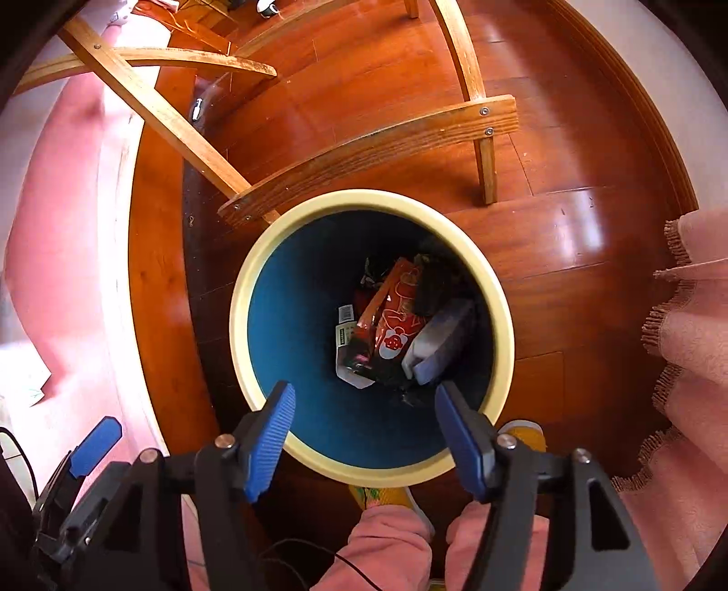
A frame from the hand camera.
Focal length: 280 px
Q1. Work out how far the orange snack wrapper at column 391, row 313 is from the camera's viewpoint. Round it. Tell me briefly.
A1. The distance from the camera to the orange snack wrapper at column 391, row 313 is 32cm.

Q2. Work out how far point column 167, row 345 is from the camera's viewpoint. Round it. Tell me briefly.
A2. The distance from the camera to point column 167, row 345 is 37cm.

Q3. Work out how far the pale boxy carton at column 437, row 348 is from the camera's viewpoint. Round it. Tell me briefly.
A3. The distance from the camera to the pale boxy carton at column 437, row 348 is 30cm.

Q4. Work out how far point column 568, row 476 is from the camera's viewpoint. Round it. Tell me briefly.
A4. The distance from the camera to point column 568, row 476 is 5cm.

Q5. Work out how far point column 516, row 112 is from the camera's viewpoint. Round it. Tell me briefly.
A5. The distance from the camera to point column 516, row 112 is 21cm.

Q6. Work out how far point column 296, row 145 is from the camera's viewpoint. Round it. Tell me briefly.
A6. The distance from the camera to point column 296, row 145 is 48cm.

